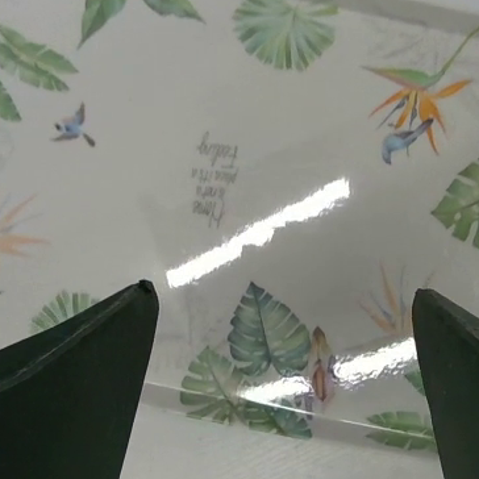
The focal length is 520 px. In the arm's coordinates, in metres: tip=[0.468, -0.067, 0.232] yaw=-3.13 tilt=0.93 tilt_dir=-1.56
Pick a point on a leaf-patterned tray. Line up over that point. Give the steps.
Leaf-patterned tray: at (299, 150)
Spot straight below the gripper: (294, 276)
Offset right in the picture ≈ 0.002 m
Offset up in the picture ≈ 0.087 m
Picture right, in the arm's axes = (cos(yaw), sin(yaw)) = (cos(-3.13), sin(-3.13)) = (-1.000, -0.012)
Picture up, in the arm's axes = (-sin(yaw), cos(yaw)) = (0.012, -1.000)
Move = offset right × picture right + offset up × picture up = 0.002 × (-1.000, -0.012) + 0.087 × (0.012, -1.000) = (-0.001, -0.087) m
Target = tip + move = (0.468, -0.067) + (-0.001, -0.087) = (0.467, -0.154) m
Length of the move = √((-0.001)² + (-0.087)²) = 0.087 m
Lined up before moving (within 0.02 m)? 0.087 ≥ 0.02, so no
